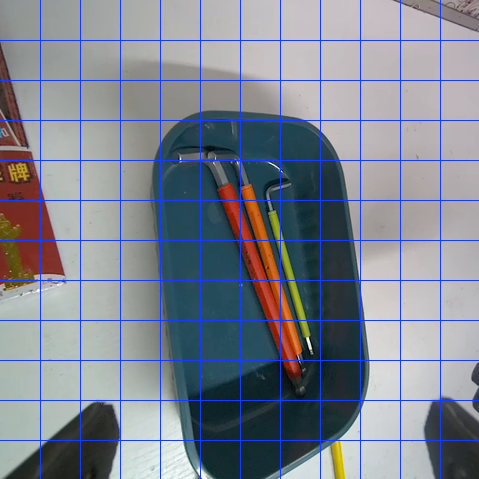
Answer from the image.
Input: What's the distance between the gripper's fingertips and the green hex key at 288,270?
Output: 9.1 inches
